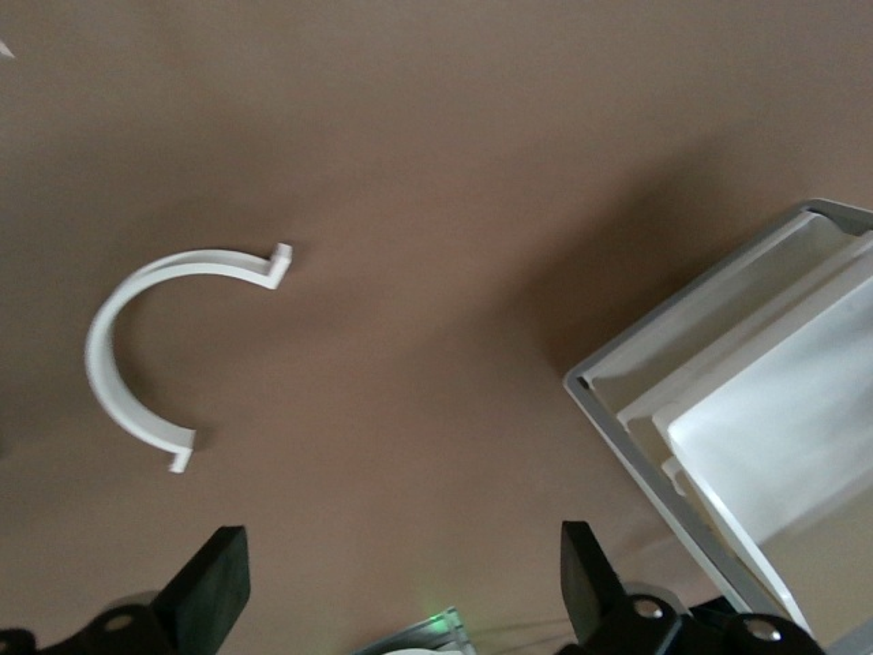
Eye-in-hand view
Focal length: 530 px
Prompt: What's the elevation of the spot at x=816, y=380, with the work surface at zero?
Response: 15.7 cm

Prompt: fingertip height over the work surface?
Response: 25.6 cm

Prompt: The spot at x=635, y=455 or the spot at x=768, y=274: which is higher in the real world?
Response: the spot at x=635, y=455

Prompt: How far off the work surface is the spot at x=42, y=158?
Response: 0.0 cm

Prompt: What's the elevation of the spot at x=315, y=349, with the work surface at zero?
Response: 0.0 cm

